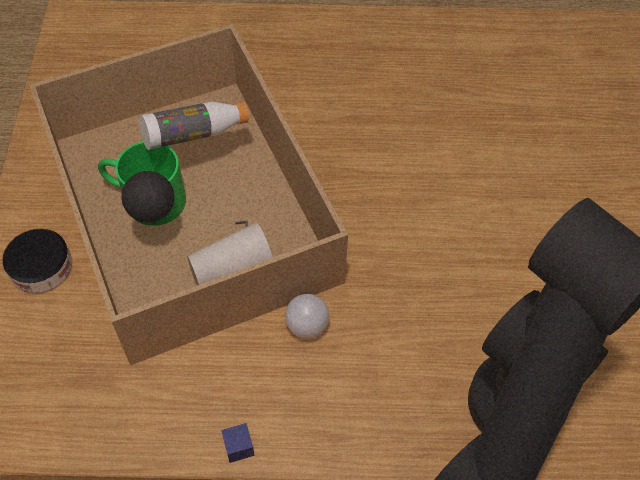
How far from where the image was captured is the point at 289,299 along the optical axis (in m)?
1.12

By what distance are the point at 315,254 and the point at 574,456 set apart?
39.5cm

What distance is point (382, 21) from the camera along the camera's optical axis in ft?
4.67

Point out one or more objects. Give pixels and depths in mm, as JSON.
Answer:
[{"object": "cup", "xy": [230, 254], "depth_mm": 1099}, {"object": "block", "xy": [238, 442], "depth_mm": 1002}]

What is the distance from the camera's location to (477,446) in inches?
35.70

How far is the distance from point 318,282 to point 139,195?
0.835 ft

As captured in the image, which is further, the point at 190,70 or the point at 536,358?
the point at 190,70

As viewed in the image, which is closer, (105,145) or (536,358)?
(536,358)

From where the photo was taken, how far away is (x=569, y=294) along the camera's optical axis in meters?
0.80

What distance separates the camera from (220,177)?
4.083ft

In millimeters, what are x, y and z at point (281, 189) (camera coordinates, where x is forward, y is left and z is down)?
(1234, 55, -73)

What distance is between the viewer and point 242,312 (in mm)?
1099

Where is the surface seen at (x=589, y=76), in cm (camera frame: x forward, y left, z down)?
(136.1, -42.8, -26.0)

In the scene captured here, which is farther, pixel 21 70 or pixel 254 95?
pixel 21 70

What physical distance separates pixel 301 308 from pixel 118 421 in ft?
0.86

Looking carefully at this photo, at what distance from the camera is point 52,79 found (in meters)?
1.19

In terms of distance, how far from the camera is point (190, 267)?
1131 millimetres

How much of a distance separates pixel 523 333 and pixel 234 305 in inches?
14.43
